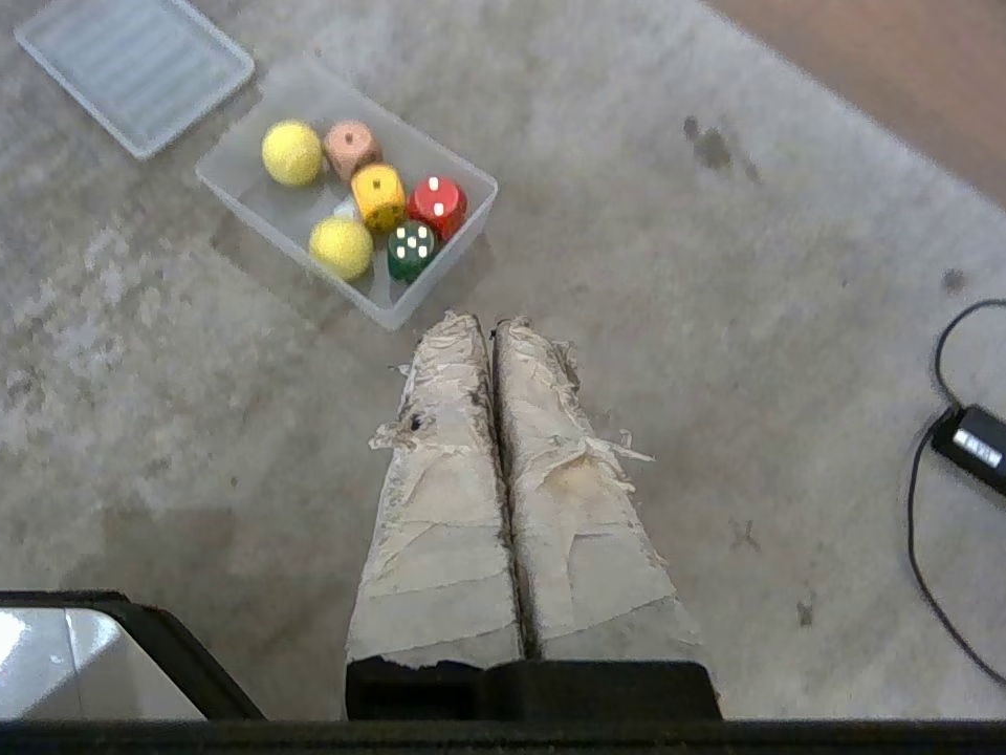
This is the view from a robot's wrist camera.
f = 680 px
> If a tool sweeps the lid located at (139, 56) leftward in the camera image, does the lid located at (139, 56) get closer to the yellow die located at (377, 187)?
no
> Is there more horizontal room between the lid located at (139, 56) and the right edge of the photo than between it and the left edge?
yes
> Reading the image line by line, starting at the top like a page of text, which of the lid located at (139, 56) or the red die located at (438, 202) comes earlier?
the lid
